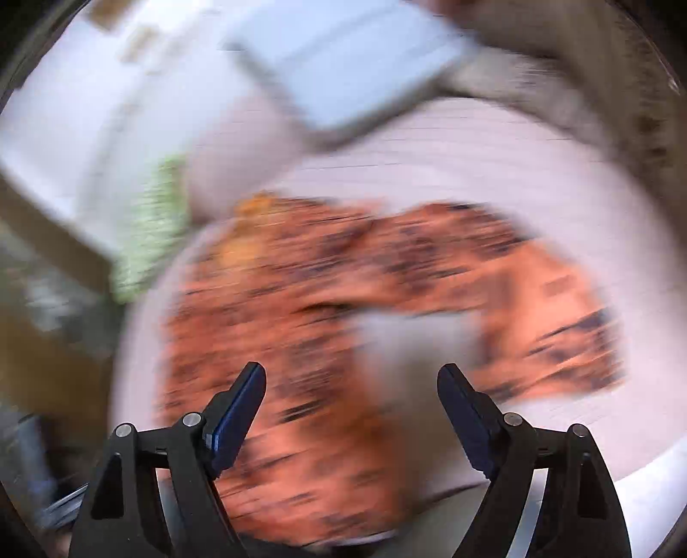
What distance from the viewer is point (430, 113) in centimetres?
35.9

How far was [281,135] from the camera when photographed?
0.56 metres

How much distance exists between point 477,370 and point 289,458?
0.577 feet

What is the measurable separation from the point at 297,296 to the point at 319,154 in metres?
0.38

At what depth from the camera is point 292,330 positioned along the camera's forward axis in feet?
0.90

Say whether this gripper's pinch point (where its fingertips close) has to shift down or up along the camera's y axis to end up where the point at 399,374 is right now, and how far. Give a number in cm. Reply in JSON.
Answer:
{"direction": "down", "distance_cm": 3.4}

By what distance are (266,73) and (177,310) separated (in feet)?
1.75

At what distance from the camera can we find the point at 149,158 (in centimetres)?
77.1

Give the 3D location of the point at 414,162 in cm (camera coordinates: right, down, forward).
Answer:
(9.3, -16.8, 32.0)

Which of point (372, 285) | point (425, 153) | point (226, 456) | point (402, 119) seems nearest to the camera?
point (226, 456)

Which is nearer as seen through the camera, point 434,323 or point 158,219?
point 434,323

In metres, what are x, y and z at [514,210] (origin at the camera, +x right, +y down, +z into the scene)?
(0.159, -0.072, 0.205)

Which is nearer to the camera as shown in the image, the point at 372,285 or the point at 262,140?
the point at 372,285

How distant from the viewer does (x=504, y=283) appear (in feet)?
0.59

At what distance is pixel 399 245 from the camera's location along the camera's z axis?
10.39 inches

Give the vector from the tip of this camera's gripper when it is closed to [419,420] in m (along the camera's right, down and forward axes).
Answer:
(0.053, 0.062, 0.044)

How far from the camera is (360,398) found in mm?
206

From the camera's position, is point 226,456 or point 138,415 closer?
point 226,456

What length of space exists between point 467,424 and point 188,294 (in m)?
0.54

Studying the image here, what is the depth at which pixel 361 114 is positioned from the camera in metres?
0.39

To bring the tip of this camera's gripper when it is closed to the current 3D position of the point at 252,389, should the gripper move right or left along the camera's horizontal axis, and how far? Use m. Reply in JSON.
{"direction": "left", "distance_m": 0.038}

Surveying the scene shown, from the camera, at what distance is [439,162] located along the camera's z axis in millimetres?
293

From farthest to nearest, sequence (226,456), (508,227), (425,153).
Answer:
(425,153)
(508,227)
(226,456)

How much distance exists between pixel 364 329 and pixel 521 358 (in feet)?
0.46

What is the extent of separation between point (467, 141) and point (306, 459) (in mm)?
403

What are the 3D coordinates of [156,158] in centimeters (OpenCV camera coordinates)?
(-78.3, -53.2, 78.3)

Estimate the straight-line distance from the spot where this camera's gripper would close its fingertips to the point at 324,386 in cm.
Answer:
11.1
